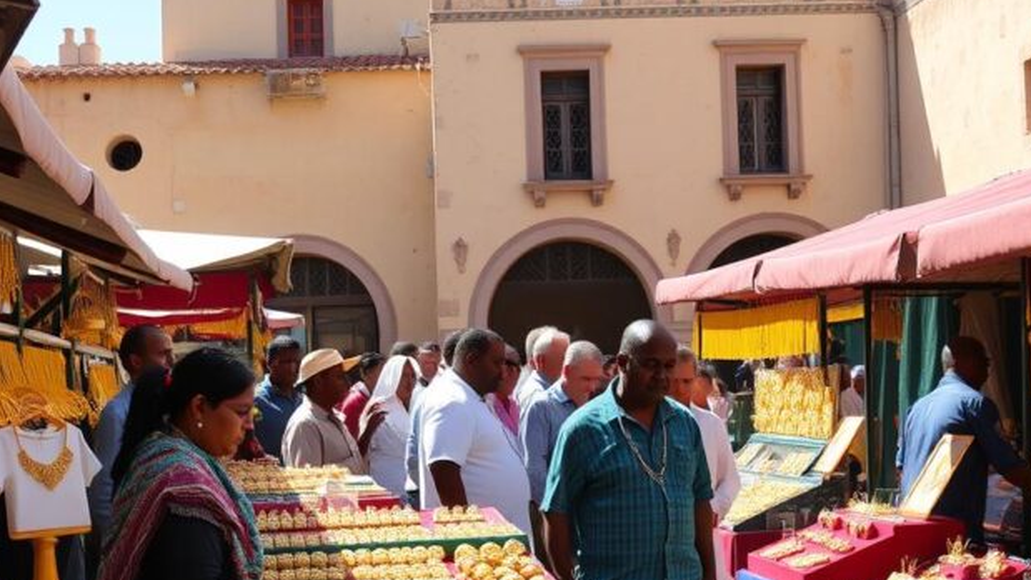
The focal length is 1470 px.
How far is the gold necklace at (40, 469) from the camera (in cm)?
324.2
